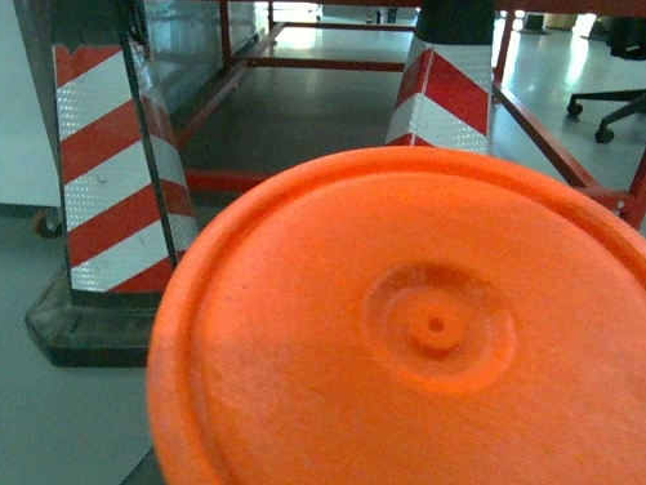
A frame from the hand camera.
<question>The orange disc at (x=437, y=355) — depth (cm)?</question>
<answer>Roughly 7.6 centimeters.</answer>
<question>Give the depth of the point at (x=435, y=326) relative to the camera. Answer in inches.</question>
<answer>That's 3.1 inches.</answer>
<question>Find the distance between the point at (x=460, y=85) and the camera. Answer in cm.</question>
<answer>It's 80.6 centimeters away.</answer>
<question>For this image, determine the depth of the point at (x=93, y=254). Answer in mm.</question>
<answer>Depth: 870 millimeters.</answer>
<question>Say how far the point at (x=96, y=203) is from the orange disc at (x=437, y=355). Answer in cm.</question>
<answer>My estimate is 85.4 centimeters.</answer>
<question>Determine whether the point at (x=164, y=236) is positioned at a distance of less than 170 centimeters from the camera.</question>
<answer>Yep</answer>
